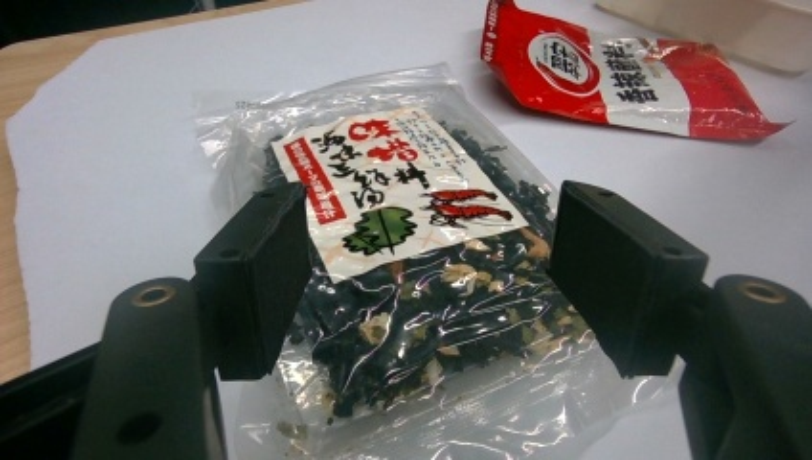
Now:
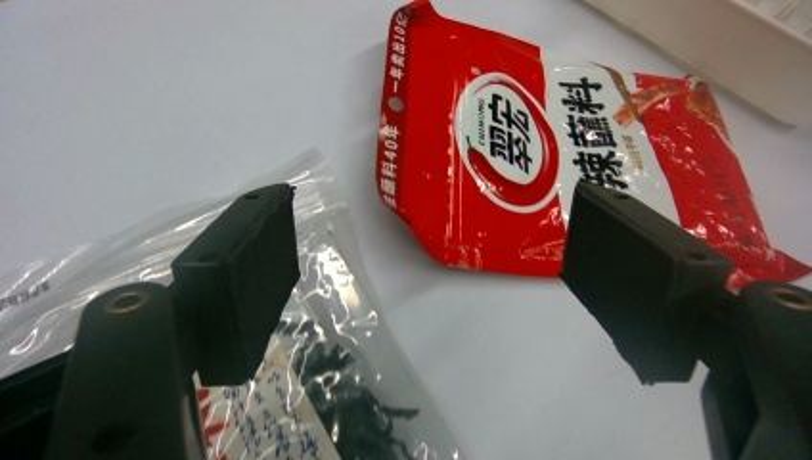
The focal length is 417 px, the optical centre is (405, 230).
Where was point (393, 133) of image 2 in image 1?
[490, 45]
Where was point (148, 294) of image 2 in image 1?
on the gripper
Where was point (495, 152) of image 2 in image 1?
[555, 66]
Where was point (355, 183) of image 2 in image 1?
[464, 81]
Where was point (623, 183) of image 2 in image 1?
[646, 84]
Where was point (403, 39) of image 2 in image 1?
[495, 12]
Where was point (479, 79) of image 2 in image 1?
[544, 34]
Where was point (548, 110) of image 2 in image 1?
[593, 56]
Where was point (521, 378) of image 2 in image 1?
[575, 164]
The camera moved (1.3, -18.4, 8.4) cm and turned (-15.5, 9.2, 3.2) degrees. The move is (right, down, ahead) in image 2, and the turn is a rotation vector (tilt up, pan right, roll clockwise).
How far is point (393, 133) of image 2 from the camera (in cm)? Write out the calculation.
In image 1: (490, 45)
Lens distortion: small
Corrected for the turn = (490, 45) rotated by (15.5, -9.2, -3.2) degrees = (415, -111)
Parallax in y = -111 - 133 = -244 px
Pixels from centre = -111 - 230 = -341 px
Depth = (focal length · move down - pixels from centre · move ahead) / parallax = (417 · (-18.4) - (-341) · 8.4) / (-244) = (-7672.8 - (-2864.4)) / (-244) = -4808.4 / (-244) = 19.7 cm
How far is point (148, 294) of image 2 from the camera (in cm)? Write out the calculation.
In image 1: it moves with the camera, so can't triangulate
Depth ≈ 7.4 cm
